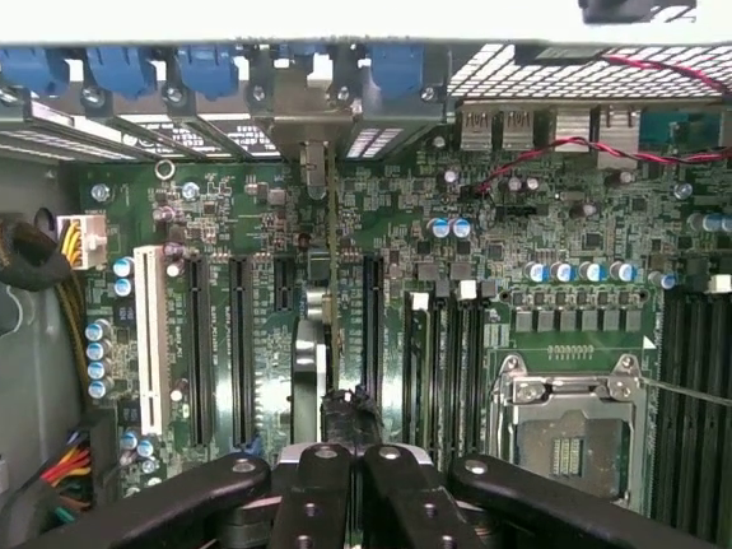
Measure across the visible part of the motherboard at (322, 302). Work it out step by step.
True span ~ 27.5 cm
Endpoints: (87, 293), (666, 316)
Span in pixels = sqrt((666 - 87)**2 + (316 - 293)**2) = 579 px
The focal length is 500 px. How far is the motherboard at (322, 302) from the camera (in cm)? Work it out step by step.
Distance = focal length * true span / span in pixels = 500 * 27.5 / 579 = 23.7 cm
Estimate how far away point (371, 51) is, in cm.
11.0
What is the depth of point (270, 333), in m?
0.237
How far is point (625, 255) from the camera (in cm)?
23.4
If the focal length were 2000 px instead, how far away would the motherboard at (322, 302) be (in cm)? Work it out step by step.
Distance = focal length * true span / span in pixels = 2000 * 27.5 / 579 = 95.0 cm
